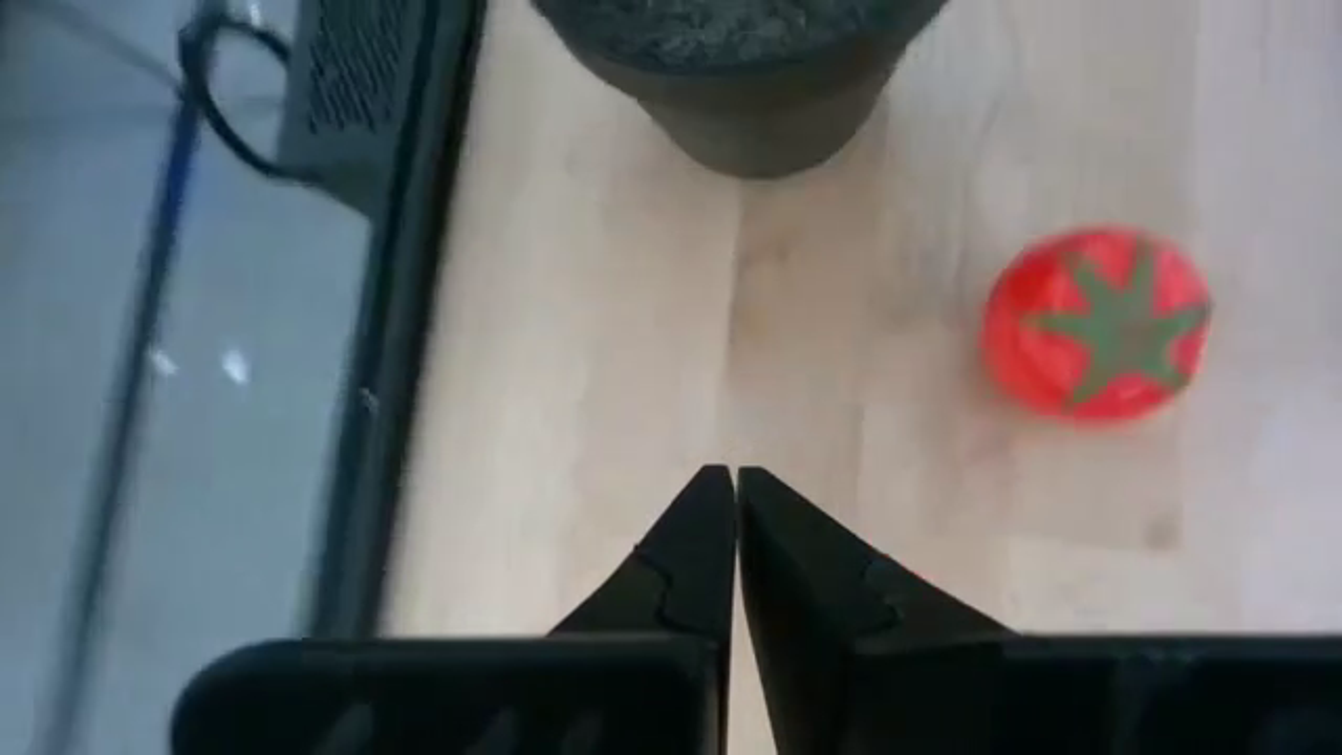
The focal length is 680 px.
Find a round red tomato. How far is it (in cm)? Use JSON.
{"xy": [1097, 317], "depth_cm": 16.9}
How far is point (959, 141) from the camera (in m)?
0.225
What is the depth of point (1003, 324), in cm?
18.1
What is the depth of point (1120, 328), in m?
0.168
